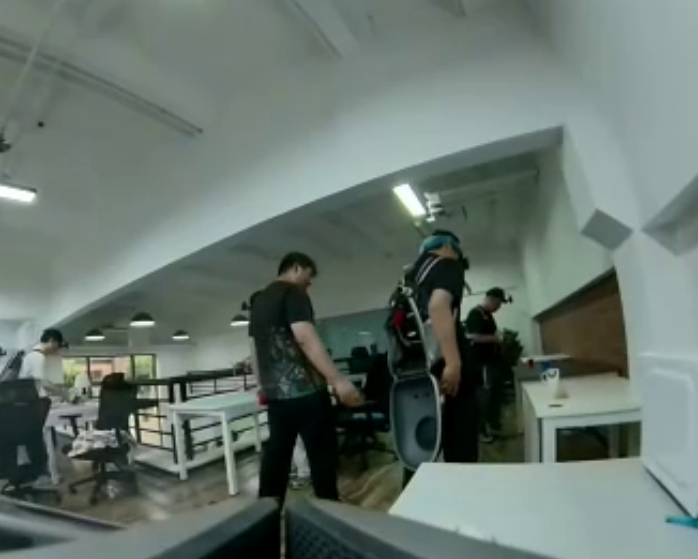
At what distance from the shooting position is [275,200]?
2432 mm

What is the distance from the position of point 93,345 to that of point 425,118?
5640mm

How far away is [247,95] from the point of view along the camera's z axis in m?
2.763

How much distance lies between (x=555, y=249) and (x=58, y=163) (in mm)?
5786

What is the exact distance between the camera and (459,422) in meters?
1.413

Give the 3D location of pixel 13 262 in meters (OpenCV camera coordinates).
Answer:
(-5.884, -0.613, 3.949)

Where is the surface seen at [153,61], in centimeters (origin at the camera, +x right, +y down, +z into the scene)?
(-150.0, -190.8, 219.7)

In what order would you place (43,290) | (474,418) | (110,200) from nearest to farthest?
(474,418), (110,200), (43,290)

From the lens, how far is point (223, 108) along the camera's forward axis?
113.52 inches

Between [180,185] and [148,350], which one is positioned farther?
[148,350]

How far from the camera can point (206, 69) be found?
2474mm

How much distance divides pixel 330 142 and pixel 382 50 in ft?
2.662

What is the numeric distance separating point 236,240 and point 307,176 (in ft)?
2.812

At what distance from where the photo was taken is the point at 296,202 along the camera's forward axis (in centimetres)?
233.5

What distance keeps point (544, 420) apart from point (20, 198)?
4274mm

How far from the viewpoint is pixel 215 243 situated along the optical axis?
2.653 m

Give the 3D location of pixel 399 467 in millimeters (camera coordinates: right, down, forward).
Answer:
(514, 1664, 2636)

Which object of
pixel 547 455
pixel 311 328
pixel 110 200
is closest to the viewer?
pixel 547 455

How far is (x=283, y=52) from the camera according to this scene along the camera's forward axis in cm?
249.2

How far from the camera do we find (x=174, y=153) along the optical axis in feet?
10.288

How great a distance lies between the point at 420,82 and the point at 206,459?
3.744 metres

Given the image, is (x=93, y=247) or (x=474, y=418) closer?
(x=474, y=418)

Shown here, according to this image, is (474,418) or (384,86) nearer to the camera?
(474,418)
